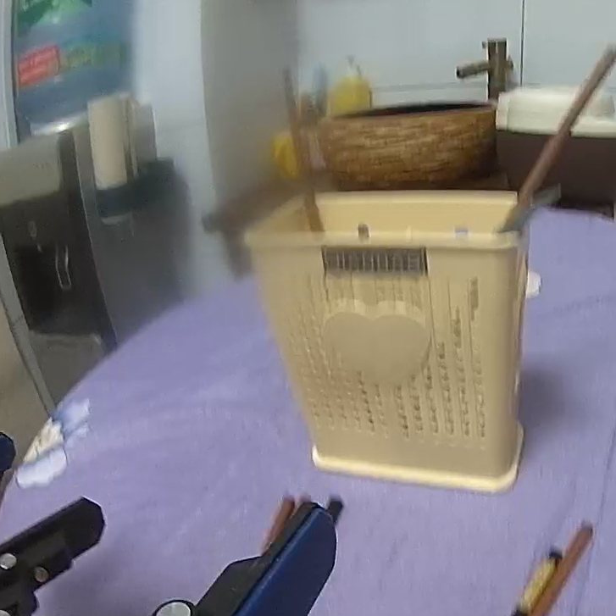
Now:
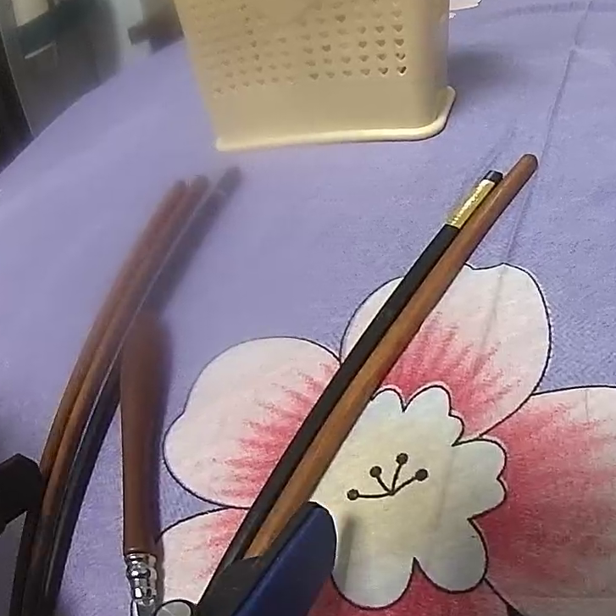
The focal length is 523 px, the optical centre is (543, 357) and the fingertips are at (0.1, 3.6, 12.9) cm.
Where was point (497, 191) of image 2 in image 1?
[558, 572]
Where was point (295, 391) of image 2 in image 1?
out of view
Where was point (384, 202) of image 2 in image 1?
[470, 558]
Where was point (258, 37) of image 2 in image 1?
[356, 387]
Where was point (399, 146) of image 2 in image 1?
[479, 498]
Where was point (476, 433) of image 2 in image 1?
out of view
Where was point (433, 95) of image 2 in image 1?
[507, 447]
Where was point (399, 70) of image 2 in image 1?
[480, 435]
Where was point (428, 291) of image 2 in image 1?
out of view
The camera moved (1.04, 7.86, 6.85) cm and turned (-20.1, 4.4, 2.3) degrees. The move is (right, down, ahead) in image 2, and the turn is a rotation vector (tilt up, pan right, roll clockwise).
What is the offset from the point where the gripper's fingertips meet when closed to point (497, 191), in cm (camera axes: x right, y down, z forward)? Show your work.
Match in image 1: (558, 572)
Lens distortion: too large to triangulate
Depth ≈ 20.0 cm
Right of the camera ≈ -1.8 cm
Down from the camera ≈ -6.6 cm
Offset = (right, down, depth) − fingertips = (-1.8, -6.6, 20.0) − (0.1, 3.6, 12.9) = (-1.9, -10.2, 7.1) cm
Between the fingers? no
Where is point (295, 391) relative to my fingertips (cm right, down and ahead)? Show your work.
Match in image 1: out of view, so can't triangulate
Depth ≈ 14.5 cm
Right of the camera ≈ -7.5 cm
Down from the camera ≈ 1.1 cm
Offset = (right, down, depth) − fingertips = (-7.5, 1.1, 14.5) − (0.1, 3.6, 12.9) = (-7.6, -2.5, 1.6) cm
Between the fingers? no
